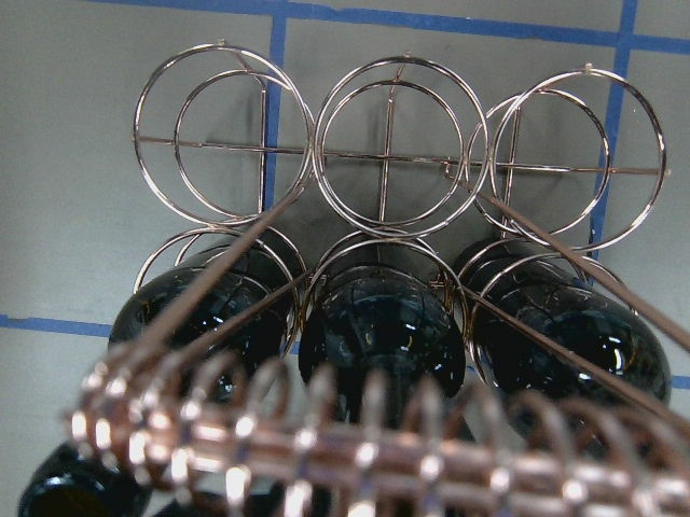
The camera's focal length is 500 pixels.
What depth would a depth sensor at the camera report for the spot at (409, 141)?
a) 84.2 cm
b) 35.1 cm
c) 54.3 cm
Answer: b
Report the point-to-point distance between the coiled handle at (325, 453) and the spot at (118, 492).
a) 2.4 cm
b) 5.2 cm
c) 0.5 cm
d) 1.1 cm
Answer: b
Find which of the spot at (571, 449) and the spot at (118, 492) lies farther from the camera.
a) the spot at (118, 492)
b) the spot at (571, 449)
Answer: b
